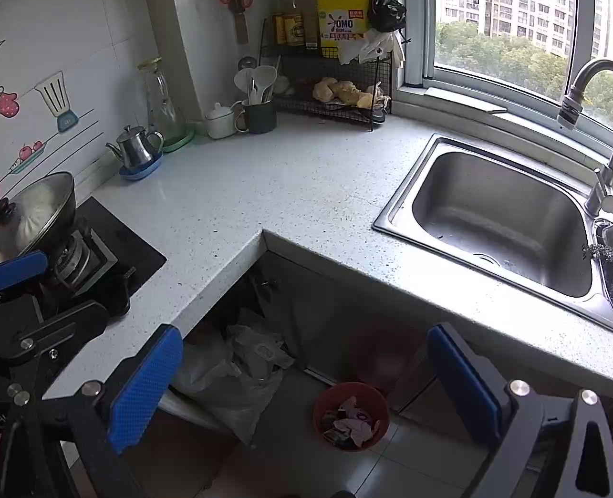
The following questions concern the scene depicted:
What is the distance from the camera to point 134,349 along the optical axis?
1.036ft

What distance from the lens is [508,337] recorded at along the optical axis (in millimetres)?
277

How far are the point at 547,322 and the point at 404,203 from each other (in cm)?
29.8

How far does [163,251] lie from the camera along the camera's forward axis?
17.36 inches

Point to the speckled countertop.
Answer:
(304, 184)

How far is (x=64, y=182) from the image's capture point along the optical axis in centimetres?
38.7

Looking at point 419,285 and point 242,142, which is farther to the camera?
point 242,142

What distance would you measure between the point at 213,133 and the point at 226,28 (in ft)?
1.032

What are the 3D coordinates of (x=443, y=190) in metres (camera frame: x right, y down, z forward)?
(0.335, -0.141, 0.643)

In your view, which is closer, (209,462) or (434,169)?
(434,169)

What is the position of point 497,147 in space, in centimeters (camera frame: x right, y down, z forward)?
(50.3, -26.4, 60.5)

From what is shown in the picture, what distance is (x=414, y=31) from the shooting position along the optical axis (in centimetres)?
58.6

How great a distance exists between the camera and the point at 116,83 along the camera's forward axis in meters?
0.570

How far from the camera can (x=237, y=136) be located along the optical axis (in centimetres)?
72.1

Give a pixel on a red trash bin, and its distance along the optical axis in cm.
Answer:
(350, 415), 80.7 cm

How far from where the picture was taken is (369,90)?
0.674 m

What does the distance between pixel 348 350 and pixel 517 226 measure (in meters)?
0.532

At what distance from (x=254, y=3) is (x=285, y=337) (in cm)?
98.9

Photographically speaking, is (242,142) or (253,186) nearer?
(253,186)
